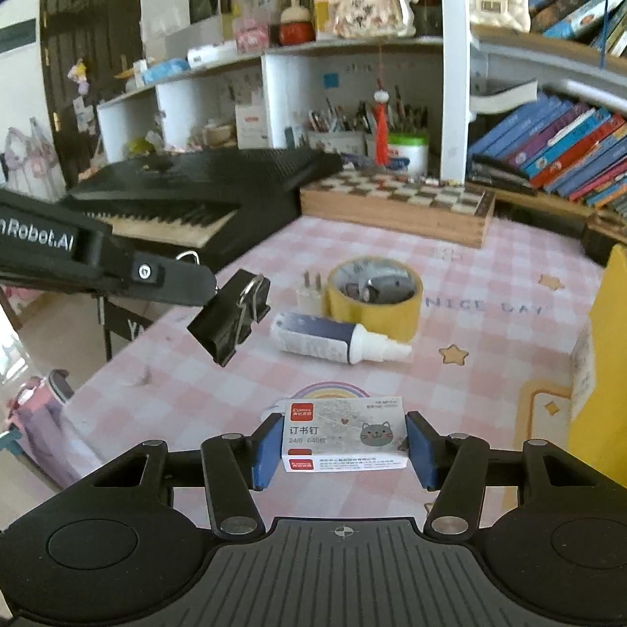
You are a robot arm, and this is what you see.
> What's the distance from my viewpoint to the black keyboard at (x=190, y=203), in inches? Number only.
23.6
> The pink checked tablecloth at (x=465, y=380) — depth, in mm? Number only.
279
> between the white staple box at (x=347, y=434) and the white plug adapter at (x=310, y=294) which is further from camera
white plug adapter
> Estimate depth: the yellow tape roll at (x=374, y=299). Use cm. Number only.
29.2
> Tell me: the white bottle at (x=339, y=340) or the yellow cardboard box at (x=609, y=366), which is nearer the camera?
yellow cardboard box
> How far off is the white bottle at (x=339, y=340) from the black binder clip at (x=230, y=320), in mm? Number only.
130
